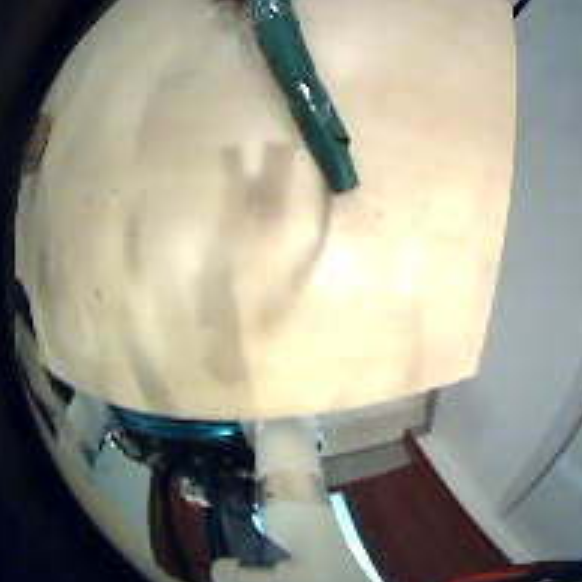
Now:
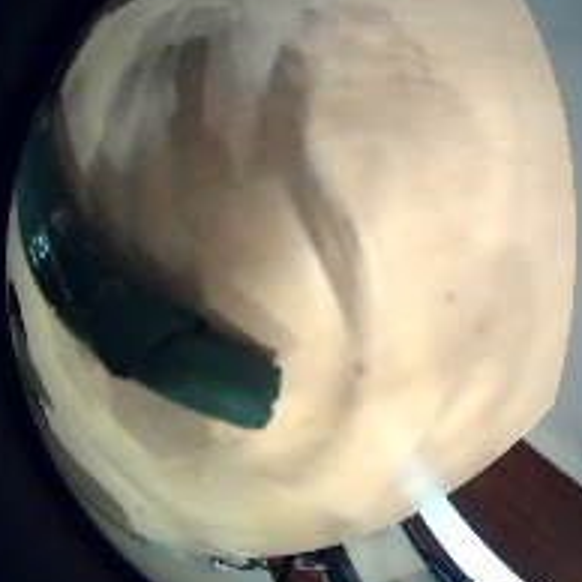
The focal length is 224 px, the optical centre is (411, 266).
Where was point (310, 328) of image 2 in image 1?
[374, 187]
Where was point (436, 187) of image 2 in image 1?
[437, 168]
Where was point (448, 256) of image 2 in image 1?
[432, 195]
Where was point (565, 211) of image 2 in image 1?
[498, 216]
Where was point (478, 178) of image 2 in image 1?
[454, 174]
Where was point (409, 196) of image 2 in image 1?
[426, 165]
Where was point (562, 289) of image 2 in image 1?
[488, 262]
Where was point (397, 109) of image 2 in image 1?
[434, 136]
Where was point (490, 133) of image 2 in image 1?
[466, 160]
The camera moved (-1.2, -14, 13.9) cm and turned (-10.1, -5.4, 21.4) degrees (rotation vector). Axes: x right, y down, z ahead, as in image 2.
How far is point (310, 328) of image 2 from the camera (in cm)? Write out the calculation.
In image 1: (374, 187)
Lens distortion: too large to triangulate
Depth ~ 9.2 cm
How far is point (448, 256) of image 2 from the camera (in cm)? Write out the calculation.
In image 1: (432, 195)
Lens distortion: small
Without the rotation = (432, 195) rotated by (10.1, 5.4, -21.4) degrees = (418, 141)
Disparity in y = 141 - 256 = -115 px
Pixels from centre = 141 - 266 = -125 px
Depth = (focal length * move down - pixels from centre * move ahead) / disparity = (224 * (-14) - (-125) * 13.9) / (-115) = (-3136 - (-1737.5)) / (-115) = -1398.5 / (-115) = 12.2 cm
